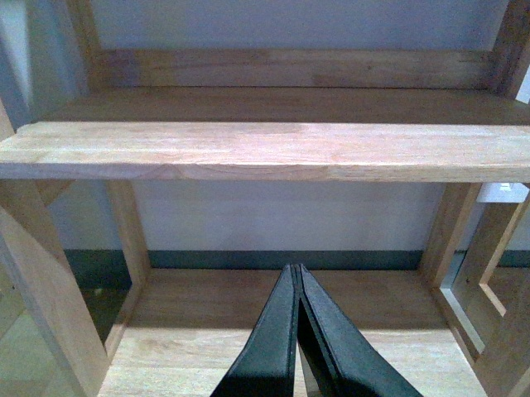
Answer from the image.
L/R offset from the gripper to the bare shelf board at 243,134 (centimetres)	3.2 to the left
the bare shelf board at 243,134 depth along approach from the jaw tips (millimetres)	272
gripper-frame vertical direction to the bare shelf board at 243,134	down
